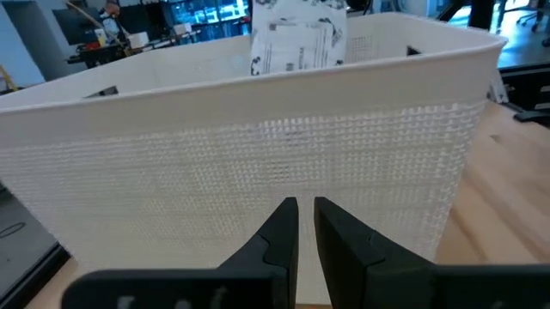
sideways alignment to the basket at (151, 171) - Left: 97 mm
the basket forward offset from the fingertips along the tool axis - 80 mm
